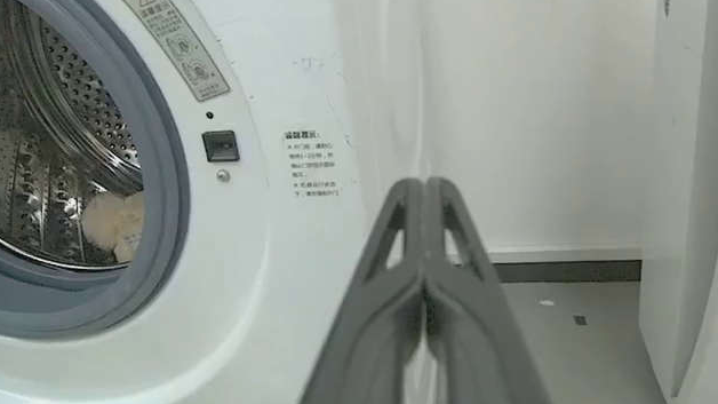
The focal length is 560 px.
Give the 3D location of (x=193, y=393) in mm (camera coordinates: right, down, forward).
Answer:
(-133, 155, 483)

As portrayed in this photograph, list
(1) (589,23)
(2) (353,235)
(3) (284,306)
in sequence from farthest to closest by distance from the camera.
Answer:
(1) (589,23) > (3) (284,306) > (2) (353,235)

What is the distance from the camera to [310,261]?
15.79 inches

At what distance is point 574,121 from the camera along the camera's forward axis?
0.853m

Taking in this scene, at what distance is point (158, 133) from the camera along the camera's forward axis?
0.399 metres

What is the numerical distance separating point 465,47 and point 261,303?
568 millimetres

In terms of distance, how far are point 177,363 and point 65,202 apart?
0.330 m

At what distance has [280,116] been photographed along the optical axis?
356mm

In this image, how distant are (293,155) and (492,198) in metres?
0.641

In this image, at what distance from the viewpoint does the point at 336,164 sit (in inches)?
14.32

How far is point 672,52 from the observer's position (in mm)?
548

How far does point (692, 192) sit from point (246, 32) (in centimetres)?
45.7

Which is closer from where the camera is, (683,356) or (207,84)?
(207,84)

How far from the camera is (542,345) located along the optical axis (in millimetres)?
851

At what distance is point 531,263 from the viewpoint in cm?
97.5

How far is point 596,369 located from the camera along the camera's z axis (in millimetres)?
787

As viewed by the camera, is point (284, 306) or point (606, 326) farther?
point (606, 326)

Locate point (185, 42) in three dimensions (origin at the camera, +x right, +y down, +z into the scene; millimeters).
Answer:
(-110, -102, 366)

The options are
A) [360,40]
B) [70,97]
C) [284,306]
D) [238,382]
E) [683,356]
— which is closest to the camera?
[360,40]

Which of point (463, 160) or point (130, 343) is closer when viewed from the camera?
point (130, 343)

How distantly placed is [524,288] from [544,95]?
13.57 inches

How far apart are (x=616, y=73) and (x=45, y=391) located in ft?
2.655

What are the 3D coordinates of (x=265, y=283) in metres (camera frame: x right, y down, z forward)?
(-0.066, 0.058, 0.417)
